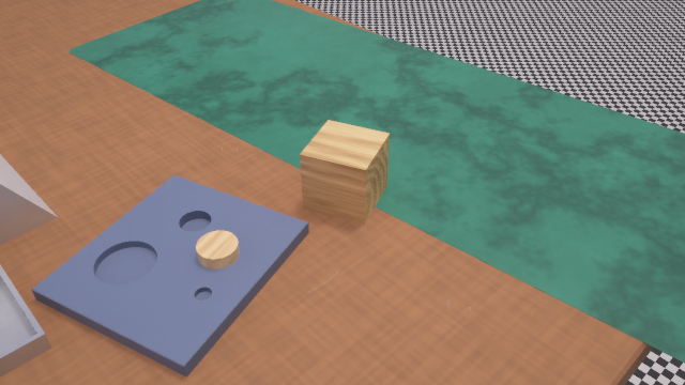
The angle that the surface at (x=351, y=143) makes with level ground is 0°.
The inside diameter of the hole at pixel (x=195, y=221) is 2 centimeters.
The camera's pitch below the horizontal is 39°.
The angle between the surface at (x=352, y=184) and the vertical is 0°.
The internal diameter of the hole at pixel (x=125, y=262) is 3 centimeters.
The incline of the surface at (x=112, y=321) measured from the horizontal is 1°.
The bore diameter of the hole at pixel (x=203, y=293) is 1 centimeter.
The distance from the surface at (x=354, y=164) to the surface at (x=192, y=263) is 10 centimeters.
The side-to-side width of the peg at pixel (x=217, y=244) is 2 centimeters.
